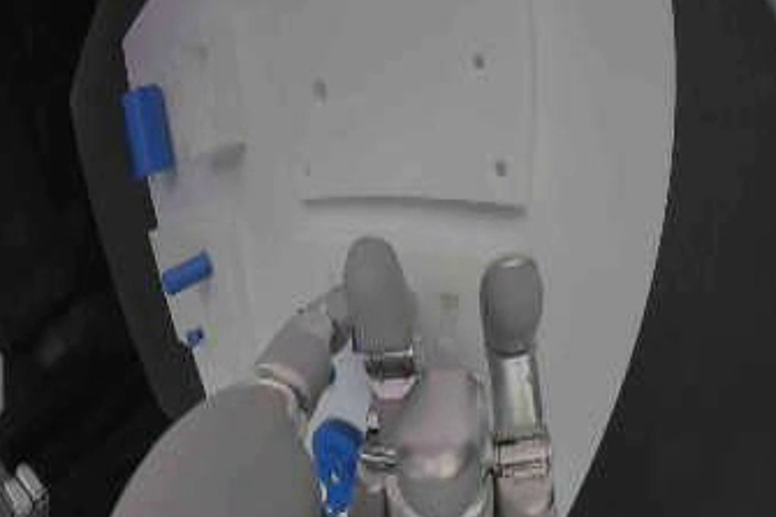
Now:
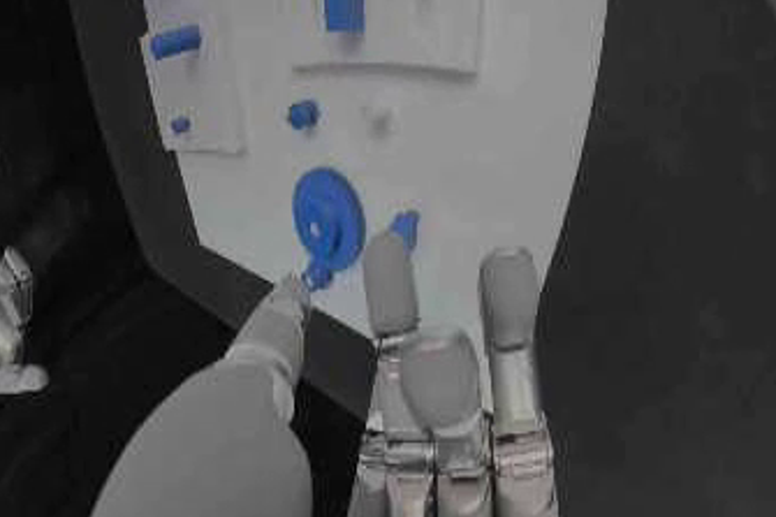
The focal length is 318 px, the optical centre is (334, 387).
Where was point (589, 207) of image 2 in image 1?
[601, 504]
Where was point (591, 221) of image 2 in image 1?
[602, 514]
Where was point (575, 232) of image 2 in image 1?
out of view
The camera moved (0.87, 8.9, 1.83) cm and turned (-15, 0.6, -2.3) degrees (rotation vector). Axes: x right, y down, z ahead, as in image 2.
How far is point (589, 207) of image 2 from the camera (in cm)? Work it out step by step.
Match in image 1: (601, 504)
Lens distortion: too large to triangulate
Depth ≈ 11.4 cm
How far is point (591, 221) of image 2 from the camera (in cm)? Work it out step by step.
Match in image 1: (602, 514)
Lens distortion: too large to triangulate
Depth ≈ 11.7 cm
